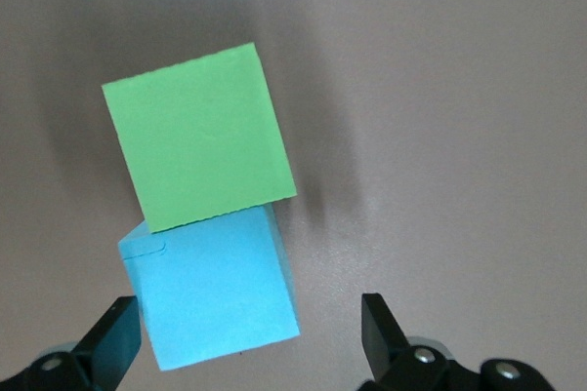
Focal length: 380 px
Input: Which way should I jog the tool to line it up with the green block near x=195, y=136, left or right?
Output: Left
Input: I'm teleoperating. How do I nudge the gripper in its own frame to get to the light blue block near x=214, y=293?
Output: 1.4cm to the left / 1.1cm up / 1.6cm back
Input: Tell me the distance from the viewpoint to the green block near x=195, y=136.
Output: Around 13.8cm
